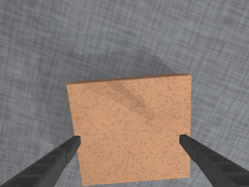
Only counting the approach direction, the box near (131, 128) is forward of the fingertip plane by 20 millimeters.
